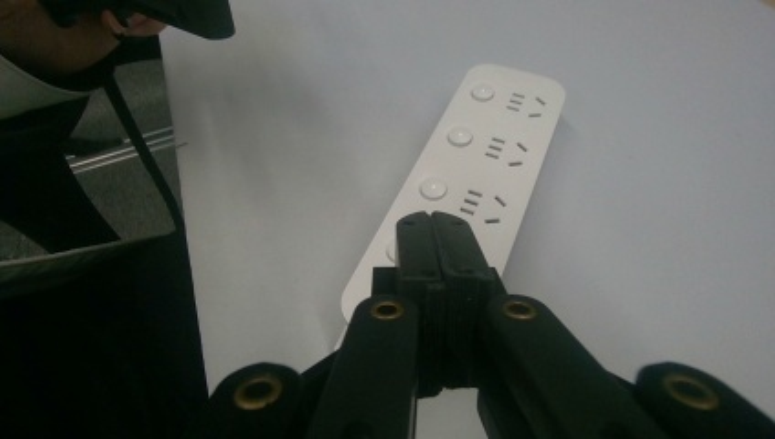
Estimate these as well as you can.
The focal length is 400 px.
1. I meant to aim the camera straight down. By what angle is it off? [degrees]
Around 32 deg.
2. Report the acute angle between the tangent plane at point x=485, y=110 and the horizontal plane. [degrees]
Around 1 deg.
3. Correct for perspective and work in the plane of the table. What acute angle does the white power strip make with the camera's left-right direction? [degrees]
Around 64 deg.
